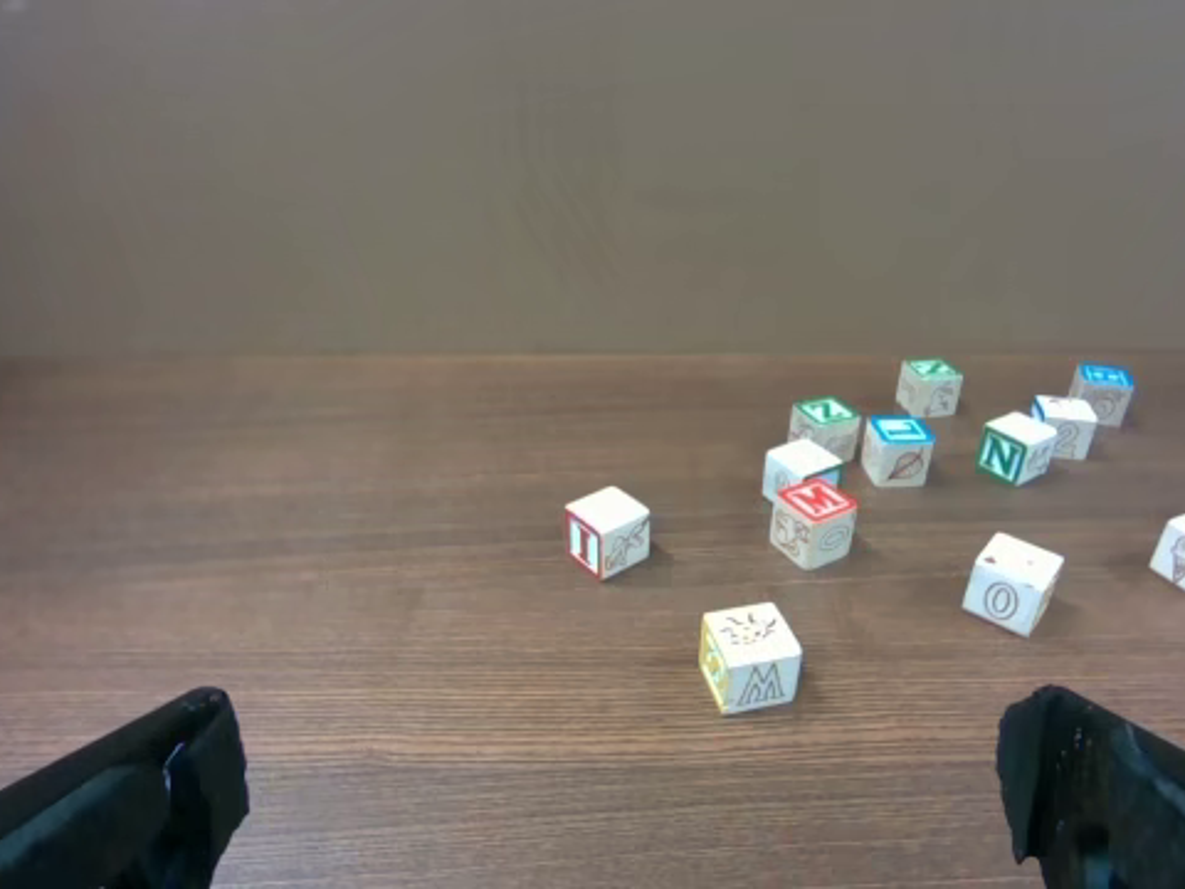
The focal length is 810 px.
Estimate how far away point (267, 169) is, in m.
0.550
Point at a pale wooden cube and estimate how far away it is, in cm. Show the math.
Pixel: (751, 655)
Edges: (741, 609), (760, 706)
Apparent span = √((760 − 741)² + (706 − 609)²) = 99 px
Actual span ≈ 3.8 cm
Depth = focal length × actual span / apparent span = 810 × 3.8 / 99 = 31.1 cm
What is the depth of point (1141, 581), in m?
0.390
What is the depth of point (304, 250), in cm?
58.0
